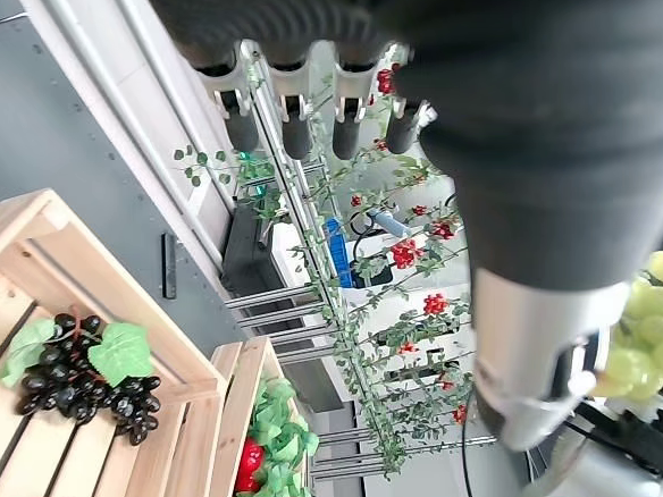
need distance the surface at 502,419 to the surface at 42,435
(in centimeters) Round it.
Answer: 46cm
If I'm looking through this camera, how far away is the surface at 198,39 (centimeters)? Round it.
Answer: 8cm
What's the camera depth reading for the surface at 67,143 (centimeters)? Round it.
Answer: 54cm
